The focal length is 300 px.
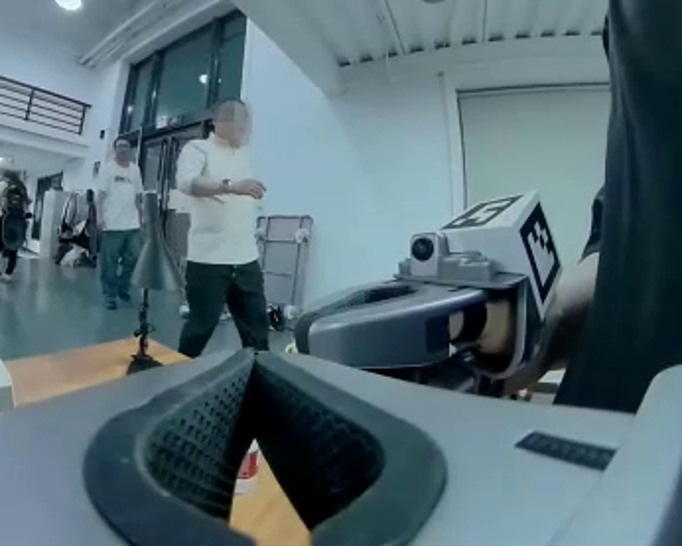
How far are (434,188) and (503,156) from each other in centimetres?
70.8

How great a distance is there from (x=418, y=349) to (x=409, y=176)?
2.697 metres

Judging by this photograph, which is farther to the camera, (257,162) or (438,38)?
(257,162)

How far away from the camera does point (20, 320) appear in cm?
150.6

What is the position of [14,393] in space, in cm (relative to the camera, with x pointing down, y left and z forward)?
(33.9, 71.0, 42.4)

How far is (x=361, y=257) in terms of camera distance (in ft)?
9.101

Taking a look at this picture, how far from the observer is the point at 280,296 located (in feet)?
9.655

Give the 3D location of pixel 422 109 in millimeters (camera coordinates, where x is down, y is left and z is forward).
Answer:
(-1448, -821, 2534)

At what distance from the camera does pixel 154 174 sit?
386.3cm

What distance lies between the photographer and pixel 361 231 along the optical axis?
2770 mm

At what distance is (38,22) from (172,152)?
12.119ft

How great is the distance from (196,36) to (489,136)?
453.4cm

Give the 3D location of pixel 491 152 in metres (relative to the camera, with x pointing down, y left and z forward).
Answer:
(-1.005, -1.403, 2.546)

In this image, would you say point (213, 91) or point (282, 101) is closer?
point (282, 101)

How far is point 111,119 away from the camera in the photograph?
3.598 metres

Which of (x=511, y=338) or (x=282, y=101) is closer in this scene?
(x=511, y=338)

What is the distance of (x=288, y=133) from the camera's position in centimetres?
287.4

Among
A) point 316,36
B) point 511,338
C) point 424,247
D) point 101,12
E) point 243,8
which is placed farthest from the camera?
point 101,12

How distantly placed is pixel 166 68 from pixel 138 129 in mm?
1209

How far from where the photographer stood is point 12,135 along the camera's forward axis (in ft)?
8.401

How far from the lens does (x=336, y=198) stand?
2.806 m

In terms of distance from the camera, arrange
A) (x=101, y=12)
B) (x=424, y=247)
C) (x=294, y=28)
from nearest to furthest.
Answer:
(x=424, y=247) < (x=294, y=28) < (x=101, y=12)

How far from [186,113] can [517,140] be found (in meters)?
4.223
